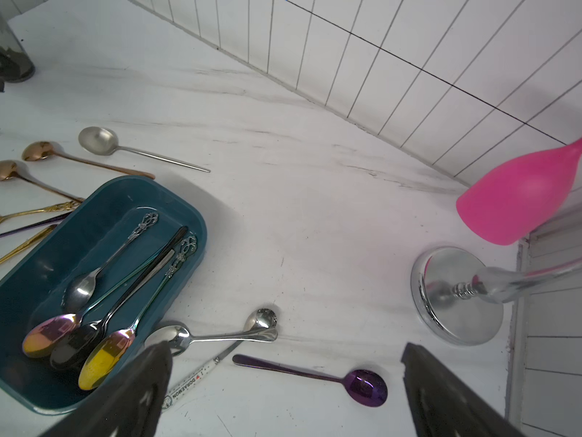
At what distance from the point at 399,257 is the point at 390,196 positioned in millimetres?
112

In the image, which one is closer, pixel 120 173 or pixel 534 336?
pixel 120 173

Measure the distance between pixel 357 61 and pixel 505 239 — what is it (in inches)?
14.32

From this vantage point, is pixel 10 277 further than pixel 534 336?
No

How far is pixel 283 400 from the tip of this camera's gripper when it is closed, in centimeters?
28.4

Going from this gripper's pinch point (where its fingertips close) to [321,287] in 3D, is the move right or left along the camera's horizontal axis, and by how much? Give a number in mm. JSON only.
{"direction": "right", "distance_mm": 49}

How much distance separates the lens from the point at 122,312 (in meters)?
0.327

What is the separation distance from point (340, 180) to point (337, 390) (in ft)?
1.049

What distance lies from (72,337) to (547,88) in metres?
0.713

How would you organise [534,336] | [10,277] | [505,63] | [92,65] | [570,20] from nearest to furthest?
1. [10,277]
2. [570,20]
3. [505,63]
4. [534,336]
5. [92,65]

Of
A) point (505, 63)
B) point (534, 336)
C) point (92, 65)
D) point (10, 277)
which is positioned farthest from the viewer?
point (92, 65)

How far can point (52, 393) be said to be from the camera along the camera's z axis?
257mm

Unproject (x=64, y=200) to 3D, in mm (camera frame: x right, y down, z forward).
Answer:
(-353, -26, 374)

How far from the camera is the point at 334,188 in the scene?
0.462 m

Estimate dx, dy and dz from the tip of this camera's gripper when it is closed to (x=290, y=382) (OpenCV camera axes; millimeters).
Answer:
(0, 156, 235)

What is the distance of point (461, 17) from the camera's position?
35.1cm

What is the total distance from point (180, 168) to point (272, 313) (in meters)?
0.280

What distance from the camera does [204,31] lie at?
0.567 meters

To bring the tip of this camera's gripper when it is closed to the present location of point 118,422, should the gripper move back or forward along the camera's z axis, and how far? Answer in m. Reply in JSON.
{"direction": "back", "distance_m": 0.030}

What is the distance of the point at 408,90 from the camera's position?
1.492 ft

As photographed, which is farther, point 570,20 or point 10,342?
point 570,20

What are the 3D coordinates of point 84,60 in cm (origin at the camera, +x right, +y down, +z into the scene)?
(-41.9, -29.8, 48.6)

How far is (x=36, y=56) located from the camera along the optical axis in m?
0.471

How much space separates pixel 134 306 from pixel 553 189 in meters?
0.522

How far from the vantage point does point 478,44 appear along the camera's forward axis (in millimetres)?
362

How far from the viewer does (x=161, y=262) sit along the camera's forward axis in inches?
14.05

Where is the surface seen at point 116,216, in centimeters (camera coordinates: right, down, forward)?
(-26.1, -0.3, 36.2)
